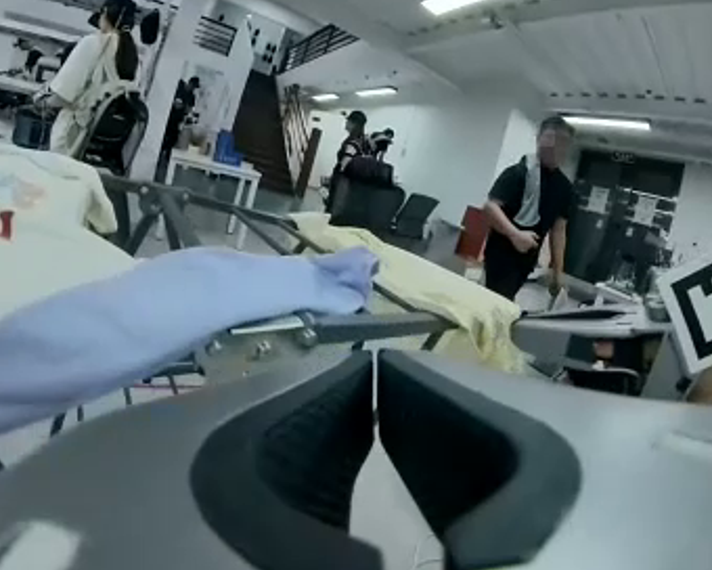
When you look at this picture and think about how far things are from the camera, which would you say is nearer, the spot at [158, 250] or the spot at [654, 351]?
spot at [654, 351]
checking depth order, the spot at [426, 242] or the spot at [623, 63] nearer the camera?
spot at [623, 63]
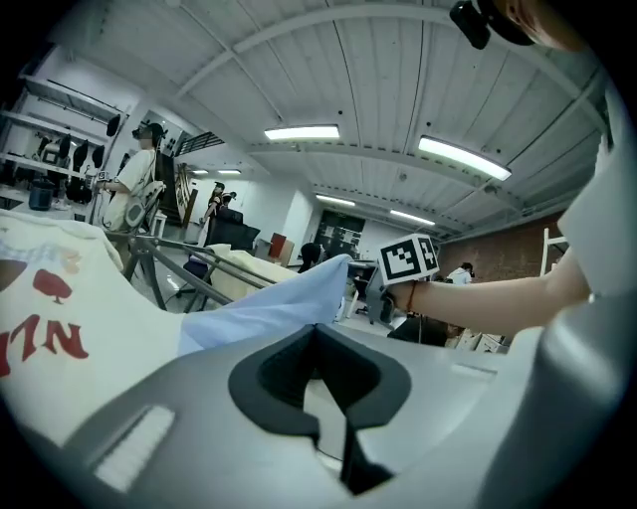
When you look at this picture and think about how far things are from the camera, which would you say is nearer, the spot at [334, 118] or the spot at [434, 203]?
spot at [334, 118]
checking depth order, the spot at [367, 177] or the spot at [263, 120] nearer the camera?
spot at [263, 120]
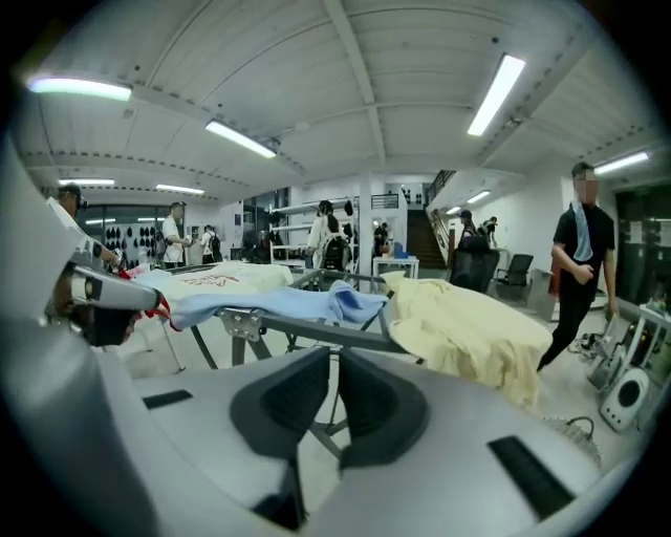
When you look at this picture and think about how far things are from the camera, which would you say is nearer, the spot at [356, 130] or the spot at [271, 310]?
spot at [271, 310]
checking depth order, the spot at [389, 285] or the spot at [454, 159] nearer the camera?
spot at [389, 285]
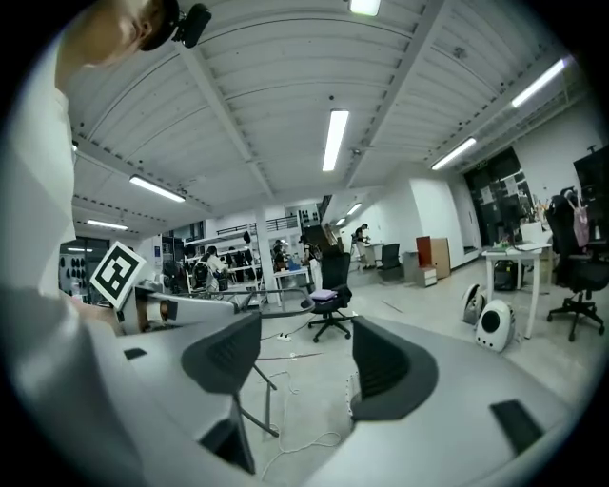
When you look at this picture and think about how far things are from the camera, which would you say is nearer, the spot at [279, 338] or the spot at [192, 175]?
spot at [279, 338]
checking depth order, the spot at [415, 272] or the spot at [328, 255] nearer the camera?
spot at [328, 255]
